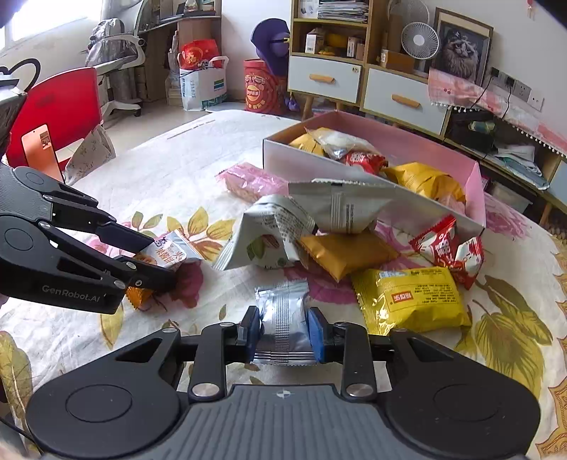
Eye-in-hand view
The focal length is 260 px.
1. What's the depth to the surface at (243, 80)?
58.3in
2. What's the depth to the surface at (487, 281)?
7.9in
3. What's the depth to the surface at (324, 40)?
37.9in
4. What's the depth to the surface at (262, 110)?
53.0in
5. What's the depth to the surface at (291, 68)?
41.0in
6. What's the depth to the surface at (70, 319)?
6.1in
